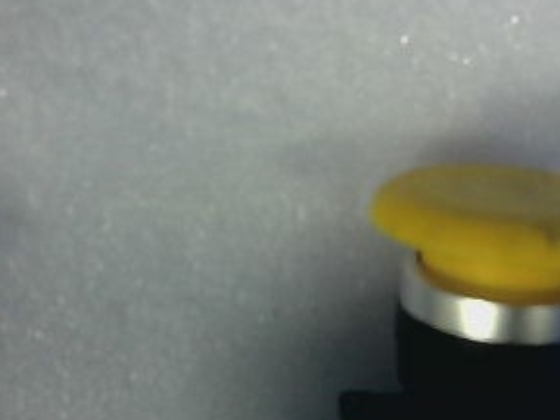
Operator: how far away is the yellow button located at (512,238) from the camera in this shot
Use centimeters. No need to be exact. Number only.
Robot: 11
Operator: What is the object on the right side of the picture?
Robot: It is a yellow mushroom-shaped push button.
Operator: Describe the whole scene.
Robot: A yellow, mushroom-shaped push button with a shiny silver ring and a black base is at the lower right, partly cut off by the edge of the picture. Behind it is a plain grey surface with a few bright specks and a soft shadow near the button.
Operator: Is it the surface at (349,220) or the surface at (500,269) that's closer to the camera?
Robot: surface at (500,269)
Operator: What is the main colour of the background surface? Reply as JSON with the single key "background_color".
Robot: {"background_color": "grey"}
